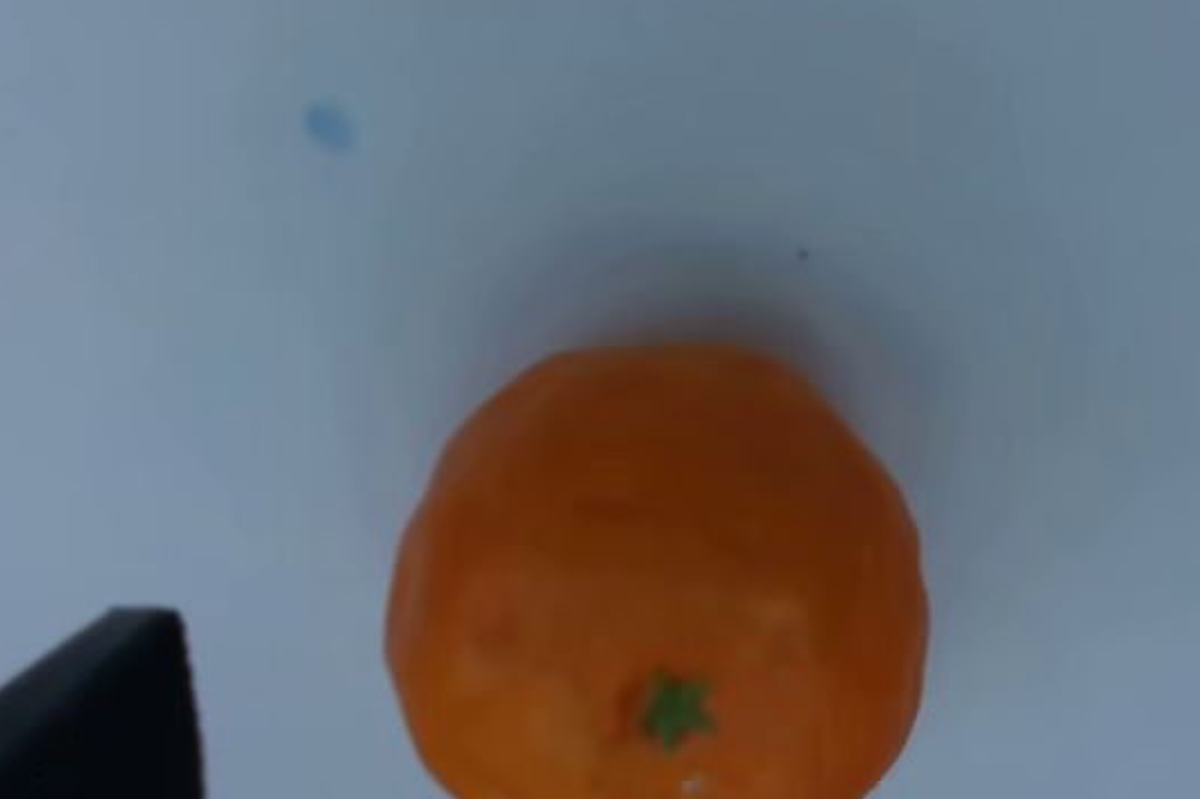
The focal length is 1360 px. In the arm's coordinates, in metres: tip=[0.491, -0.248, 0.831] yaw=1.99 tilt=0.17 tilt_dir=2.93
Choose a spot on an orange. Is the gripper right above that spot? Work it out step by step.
Orange: at (655, 616)
Spot straight below the gripper: (661, 484)
Error right in the picture ≈ -0.002 m
Error up in the picture ≈ -0.014 m
Picture right, in the arm's axes = (cos(yaw), sin(yaw)) = (cos(1.99), sin(1.99)) = (-0.407, 0.913)
Picture up, in the arm's axes = (-sin(yaw), cos(yaw)) = (-0.913, -0.407)
Move = error right × picture right + error up × picture up = -0.002 × (-0.407, 0.913) + (-0.014) × (-0.913, -0.407) = (0.014, 0.004) m
Goal = tip + move = (0.491, -0.248) + (0.014, 0.004) = (0.505, -0.244) m
Distance to move = √(0.014² + 0.004²) = 0.015 m
Lined up (within 0.02 m)? 0.015 < 0.02, so yes
